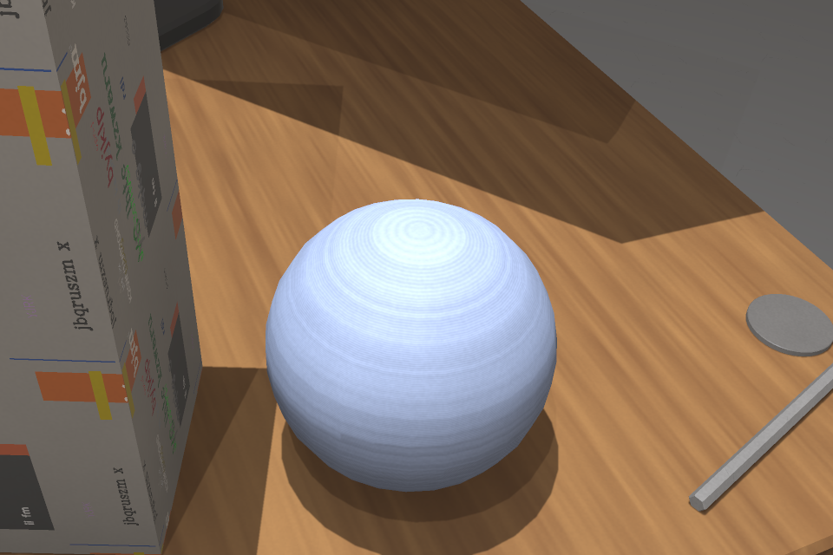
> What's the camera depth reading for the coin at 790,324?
27.6 cm.
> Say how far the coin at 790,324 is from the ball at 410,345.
14.5 cm.
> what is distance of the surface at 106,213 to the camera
15.7 cm.
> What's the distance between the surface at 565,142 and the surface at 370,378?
19.0 cm.
